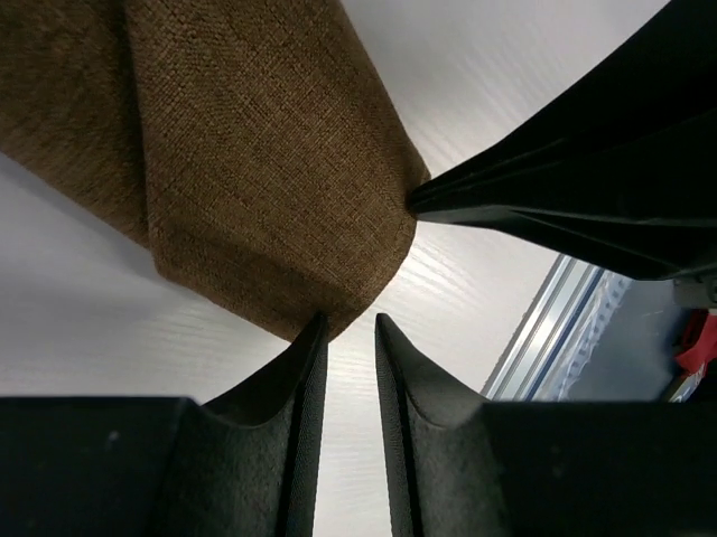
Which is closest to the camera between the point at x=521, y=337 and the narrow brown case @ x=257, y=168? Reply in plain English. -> The point at x=521, y=337 and the narrow brown case @ x=257, y=168 differ in depth, and the closer of them is the narrow brown case @ x=257, y=168.
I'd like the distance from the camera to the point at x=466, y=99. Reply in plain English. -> The point at x=466, y=99 is at a depth of 18.5 cm.
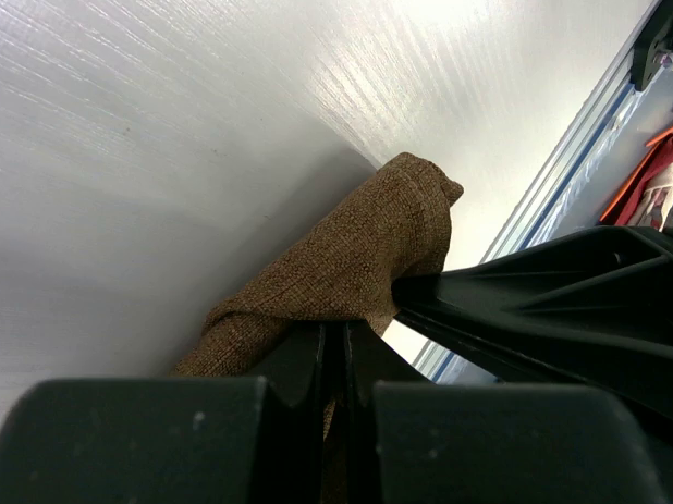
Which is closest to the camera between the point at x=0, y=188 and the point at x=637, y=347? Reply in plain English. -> The point at x=0, y=188 and the point at x=637, y=347 differ in depth, and the closer of them is the point at x=0, y=188.
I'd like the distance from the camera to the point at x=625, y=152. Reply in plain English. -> The point at x=625, y=152 is at a depth of 47.2 cm.
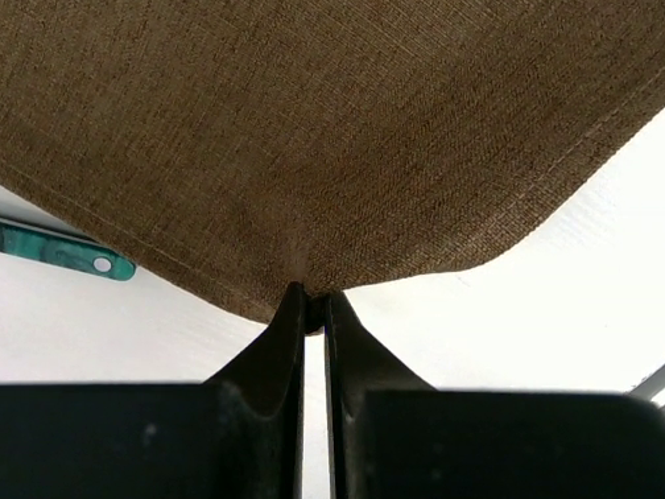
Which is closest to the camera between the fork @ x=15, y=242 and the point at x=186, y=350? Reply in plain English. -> The fork @ x=15, y=242 and the point at x=186, y=350 differ in depth, and the closer of them is the fork @ x=15, y=242.
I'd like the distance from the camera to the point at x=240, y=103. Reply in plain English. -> The point at x=240, y=103 is at a depth of 16.3 cm.
